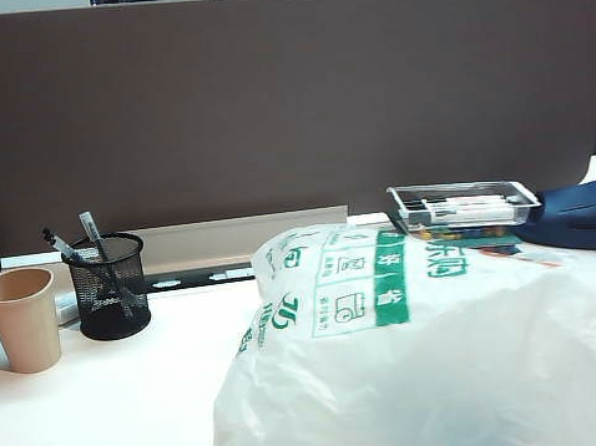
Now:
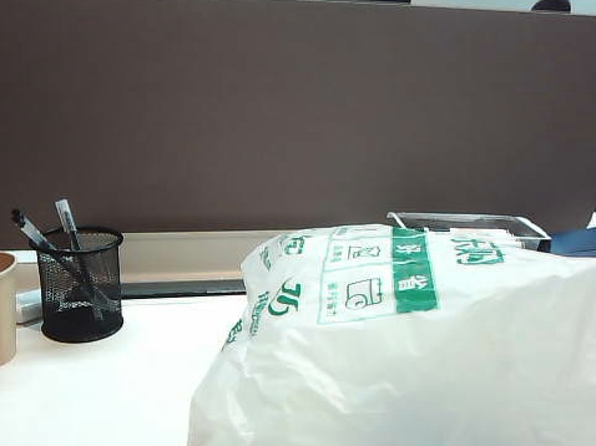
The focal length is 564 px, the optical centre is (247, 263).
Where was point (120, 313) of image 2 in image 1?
[147, 307]
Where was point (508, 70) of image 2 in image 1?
[496, 36]
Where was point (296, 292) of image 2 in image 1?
[294, 306]
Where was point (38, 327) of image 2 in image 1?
[76, 327]
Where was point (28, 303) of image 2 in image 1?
[65, 306]
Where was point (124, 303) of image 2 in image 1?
[149, 297]
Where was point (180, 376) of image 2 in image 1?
[205, 366]
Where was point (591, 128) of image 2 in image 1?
[584, 84]
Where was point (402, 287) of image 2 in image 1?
[380, 301]
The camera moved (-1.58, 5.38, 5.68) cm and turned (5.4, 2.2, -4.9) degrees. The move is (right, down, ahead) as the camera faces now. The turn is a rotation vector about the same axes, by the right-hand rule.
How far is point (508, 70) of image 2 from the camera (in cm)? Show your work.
Same point in image 1: (496, 36)
Lens distortion: small
Without the rotation = (496, 36) rotated by (-5.4, -2.2, 4.9) degrees = (479, 119)
Disparity in y = 119 - 70 = 49 px
Pixels from centre = 119 - 263 = -144 px
Depth = (focal length · move down - pixels from centre · move ahead) / disparity = (564 · 5.38 - (-144) · 5.68) / 49 = (3034.32 - (-817.92)) / 49 = 3852.24 / 49 = 78.6 cm
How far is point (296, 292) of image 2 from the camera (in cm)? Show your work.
Same point in image 1: (294, 306)
Lens distortion: small
Without the rotation = (294, 306) rotated by (-5.4, -2.2, 4.9) degrees = (267, 363)
Disparity in y = 363 - 292 = 71 px
Pixels from centre = 363 - 263 = 100 px
Depth = (focal length · move down - pixels from centre · move ahead) / disparity = (564 · 5.38 - 100 · 5.68) / 71 = (3034.32 - 568) / 71 = 2466.32 / 71 = 34.7 cm
